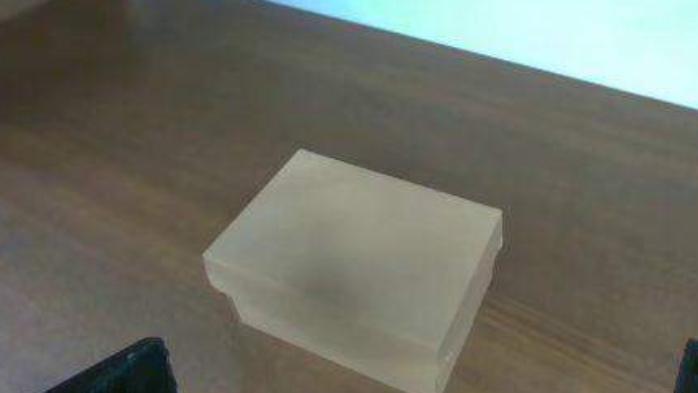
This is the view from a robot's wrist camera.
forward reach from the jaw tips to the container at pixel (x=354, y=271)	253 mm
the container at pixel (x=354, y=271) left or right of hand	left
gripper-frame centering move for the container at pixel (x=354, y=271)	58 mm to the left / 159 mm down
